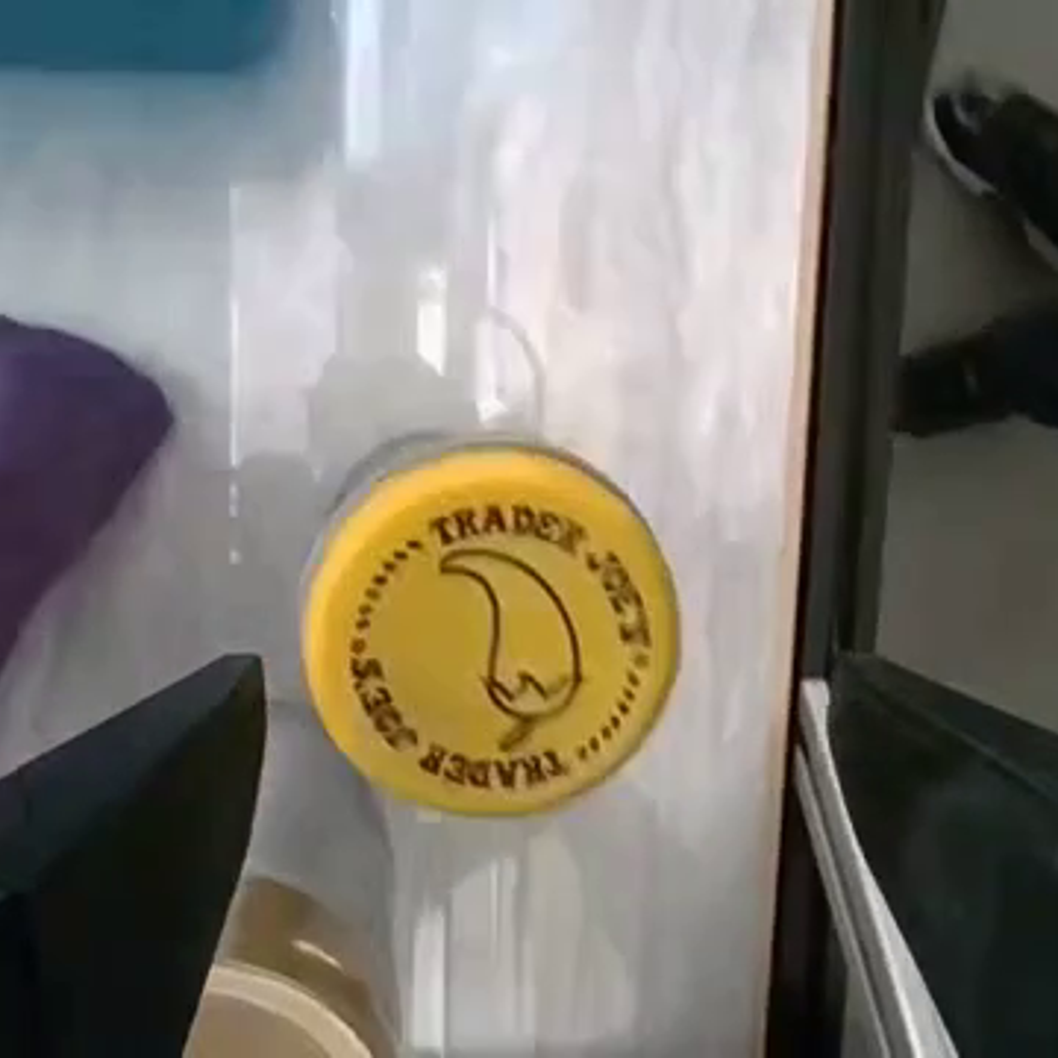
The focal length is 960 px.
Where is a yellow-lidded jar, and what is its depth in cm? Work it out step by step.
Location: (486, 606)
Endpoints: (304, 625), (677, 625)
Span in pixels = 677 − 304 = 373 px
Physical span ≈ 4.6 cm
Depth = focal length × physical span ÷ span in pixels = 960 × 4.6 ÷ 373 = 11.8 cm
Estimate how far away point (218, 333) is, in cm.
22.3
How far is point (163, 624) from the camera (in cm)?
23.0
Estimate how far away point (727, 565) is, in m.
0.247
